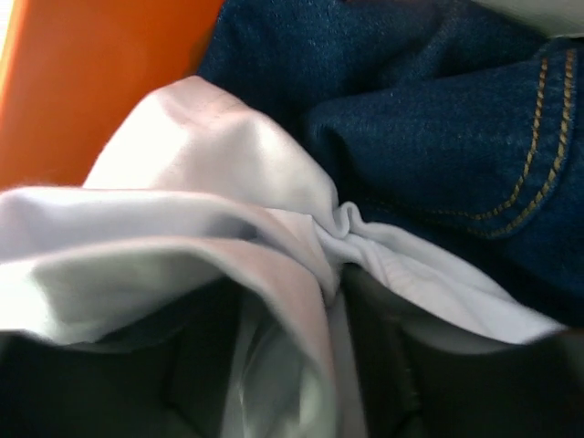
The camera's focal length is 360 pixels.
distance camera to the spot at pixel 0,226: 10 cm
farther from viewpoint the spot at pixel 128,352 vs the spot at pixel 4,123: The spot at pixel 4,123
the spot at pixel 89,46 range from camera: 10 cm
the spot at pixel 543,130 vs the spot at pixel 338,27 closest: The spot at pixel 543,130
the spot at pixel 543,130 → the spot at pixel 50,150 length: 14 cm
